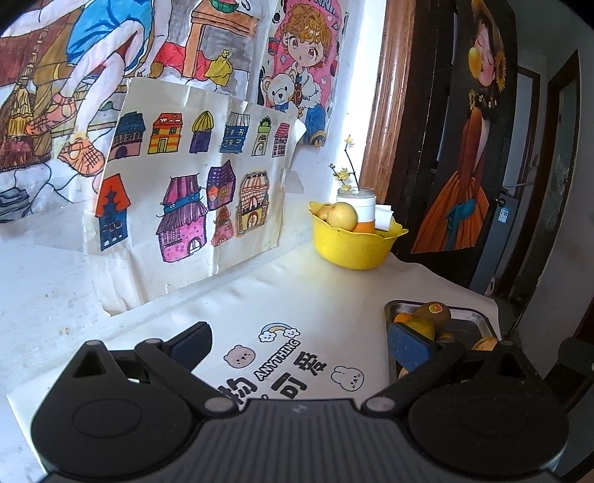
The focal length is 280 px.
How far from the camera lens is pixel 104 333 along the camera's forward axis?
272 mm

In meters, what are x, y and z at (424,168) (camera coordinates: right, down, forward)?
(0.410, -0.290, 0.805)

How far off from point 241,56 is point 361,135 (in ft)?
1.288

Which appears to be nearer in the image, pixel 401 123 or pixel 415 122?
pixel 401 123

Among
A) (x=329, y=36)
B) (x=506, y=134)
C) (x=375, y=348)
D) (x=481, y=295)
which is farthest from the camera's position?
(x=506, y=134)

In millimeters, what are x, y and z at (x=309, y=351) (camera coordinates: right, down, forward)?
(13, 122, 341)

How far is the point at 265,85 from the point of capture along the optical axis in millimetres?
366

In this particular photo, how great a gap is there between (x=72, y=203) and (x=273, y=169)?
13.05 inches

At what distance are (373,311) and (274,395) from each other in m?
0.239

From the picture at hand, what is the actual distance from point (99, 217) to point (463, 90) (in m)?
1.123

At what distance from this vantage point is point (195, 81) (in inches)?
10.33

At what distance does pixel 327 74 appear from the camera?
0.483 m

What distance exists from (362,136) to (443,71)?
45.9 centimetres

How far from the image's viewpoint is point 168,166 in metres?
0.281

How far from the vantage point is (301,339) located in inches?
14.15

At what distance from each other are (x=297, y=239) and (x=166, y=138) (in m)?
0.402

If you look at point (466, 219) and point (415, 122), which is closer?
point (415, 122)

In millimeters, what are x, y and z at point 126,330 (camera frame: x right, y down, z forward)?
(-225, 96, 296)

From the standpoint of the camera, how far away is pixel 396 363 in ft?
1.051

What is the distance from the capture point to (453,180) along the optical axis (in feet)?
2.991

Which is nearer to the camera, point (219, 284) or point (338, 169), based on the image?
point (219, 284)

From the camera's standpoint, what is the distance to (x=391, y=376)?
1.008 feet

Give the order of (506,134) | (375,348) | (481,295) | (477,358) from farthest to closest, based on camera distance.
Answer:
(506,134) > (481,295) > (375,348) > (477,358)
